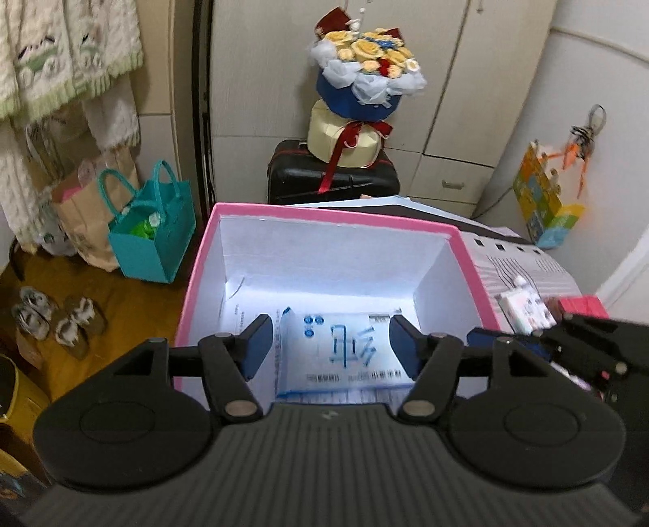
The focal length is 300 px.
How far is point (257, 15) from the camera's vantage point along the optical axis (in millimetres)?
612

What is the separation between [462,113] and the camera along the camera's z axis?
2.899 feet

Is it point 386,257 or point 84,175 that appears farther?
point 84,175

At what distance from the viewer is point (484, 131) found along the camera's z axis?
938mm

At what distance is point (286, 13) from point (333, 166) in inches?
17.99

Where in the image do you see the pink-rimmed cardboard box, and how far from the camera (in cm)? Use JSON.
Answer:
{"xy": [337, 217], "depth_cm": 24.1}

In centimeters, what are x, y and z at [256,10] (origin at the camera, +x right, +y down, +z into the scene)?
(-18.8, -64.0, 60.1)

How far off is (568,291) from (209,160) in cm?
104.7

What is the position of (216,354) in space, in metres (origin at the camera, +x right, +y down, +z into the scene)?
(-0.034, 0.032, 0.085)

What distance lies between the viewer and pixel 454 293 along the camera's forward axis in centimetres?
24.5

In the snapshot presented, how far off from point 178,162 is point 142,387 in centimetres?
115.2

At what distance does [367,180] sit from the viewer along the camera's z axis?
0.78m

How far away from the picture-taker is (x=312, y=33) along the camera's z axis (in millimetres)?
672

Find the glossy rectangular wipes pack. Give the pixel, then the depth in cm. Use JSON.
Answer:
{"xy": [345, 351], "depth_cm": 25.4}

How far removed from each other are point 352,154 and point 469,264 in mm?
568

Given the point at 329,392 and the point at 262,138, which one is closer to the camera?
the point at 329,392

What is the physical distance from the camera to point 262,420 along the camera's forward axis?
0.182 feet

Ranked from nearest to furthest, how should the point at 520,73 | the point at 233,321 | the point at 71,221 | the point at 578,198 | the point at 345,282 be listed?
the point at 233,321
the point at 345,282
the point at 578,198
the point at 71,221
the point at 520,73

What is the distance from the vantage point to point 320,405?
61mm
